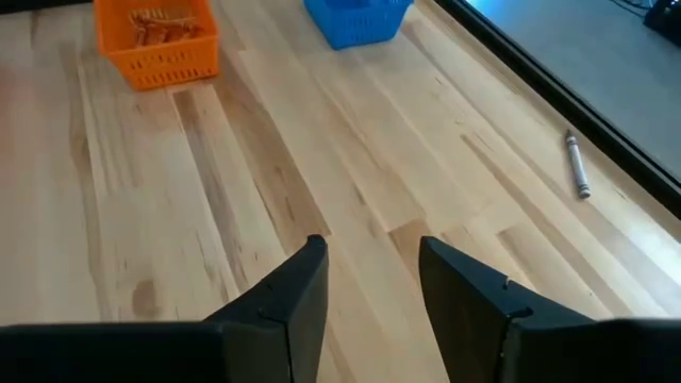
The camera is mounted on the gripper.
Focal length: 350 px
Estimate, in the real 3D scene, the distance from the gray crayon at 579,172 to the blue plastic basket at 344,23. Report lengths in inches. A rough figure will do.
12 inches
